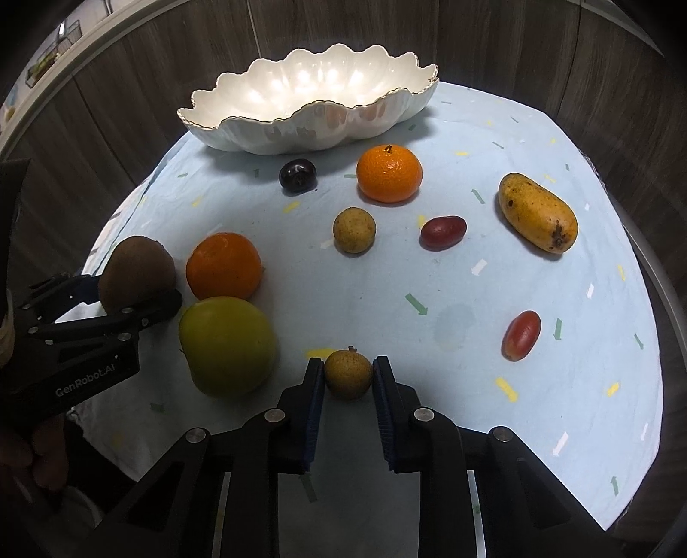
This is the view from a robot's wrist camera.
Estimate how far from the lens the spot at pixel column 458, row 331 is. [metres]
0.130
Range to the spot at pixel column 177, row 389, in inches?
4.9
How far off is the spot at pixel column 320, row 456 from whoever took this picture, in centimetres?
10.6
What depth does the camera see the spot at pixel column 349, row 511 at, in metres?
0.092
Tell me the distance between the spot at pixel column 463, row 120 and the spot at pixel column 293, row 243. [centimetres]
26.2
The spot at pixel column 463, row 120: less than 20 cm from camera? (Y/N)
N
